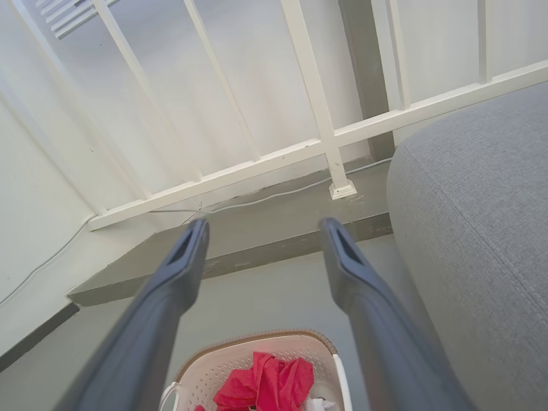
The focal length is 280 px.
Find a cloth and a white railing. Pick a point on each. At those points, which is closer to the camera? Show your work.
Cloth: pixel (270, 386), depth ≈ 41.7 cm
White railing: pixel (425, 110), depth ≈ 68.7 cm
Comparison: 41.7 < 68.7
Closer: cloth
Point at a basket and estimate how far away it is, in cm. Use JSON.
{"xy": [204, 373], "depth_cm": 50.3}
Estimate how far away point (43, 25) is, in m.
0.751
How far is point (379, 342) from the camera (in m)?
0.064
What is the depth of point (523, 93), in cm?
38.2
